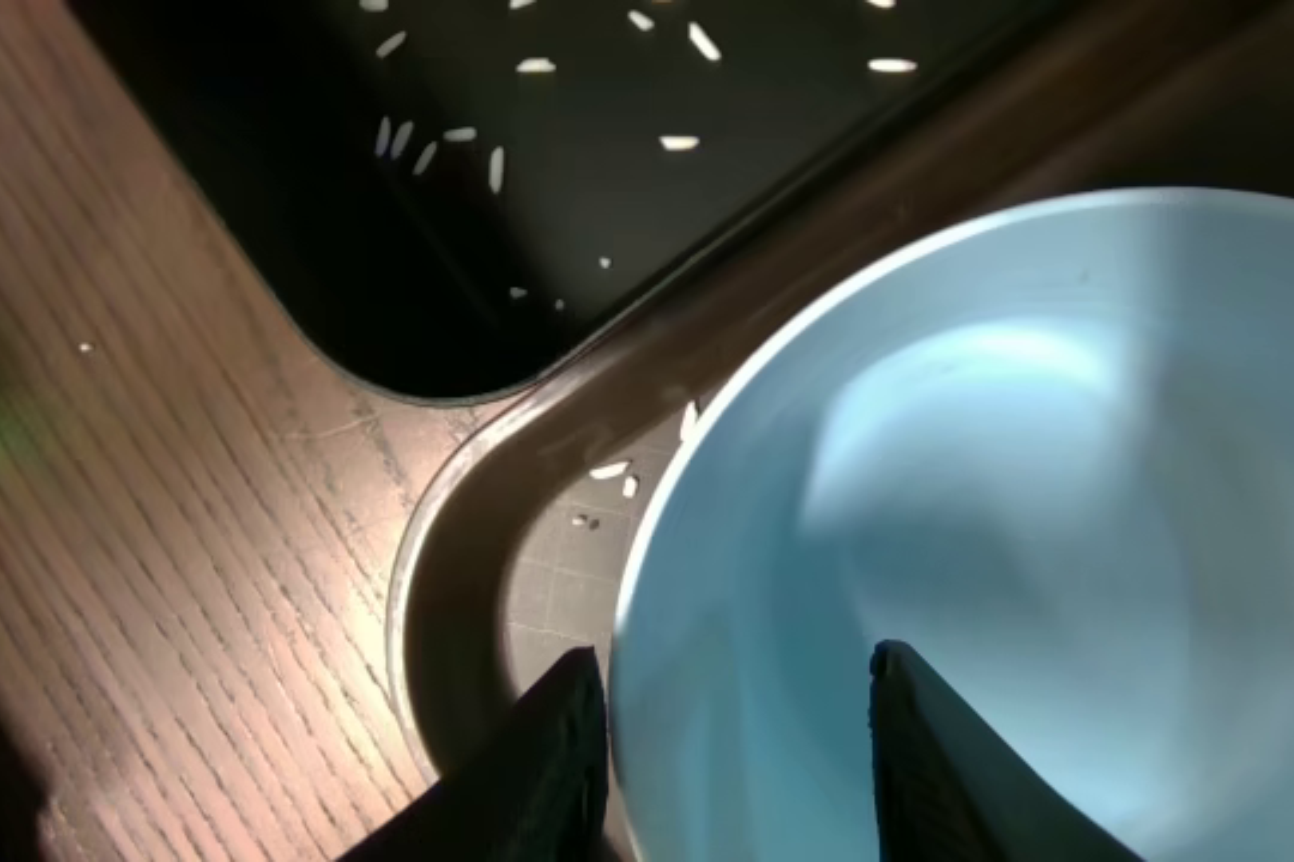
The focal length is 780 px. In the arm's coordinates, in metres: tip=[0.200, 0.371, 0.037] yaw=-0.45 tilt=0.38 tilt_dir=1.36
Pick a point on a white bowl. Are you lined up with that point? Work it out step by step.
White bowl: pixel (1113, 482)
Going straight down, the gripper lands at: (746, 604)
Offset right in the image: about 0.059 m
Offset up in the image: about 0.024 m
Image right, in the arm's axes = (cos(yaw), sin(yaw)) = (cos(-0.45), sin(-0.45)) = (0.900, -0.435)
Image up, in the arm's axes = (-sin(yaw), cos(yaw)) = (0.435, 0.900)
Move = offset right * image right + offset up * image up = 0.059 * (0.900, -0.435) + 0.024 * (0.435, 0.900) = (0.064, -0.004) m
Target = tip + move = (0.200, 0.371) + (0.064, -0.004) = (0.264, 0.367) m
Length of the move = sqrt(0.064^2 + (-0.004)^2) = 0.064 m
Lined up (within 0.02 m)? 0.064 >= 0.02, so no
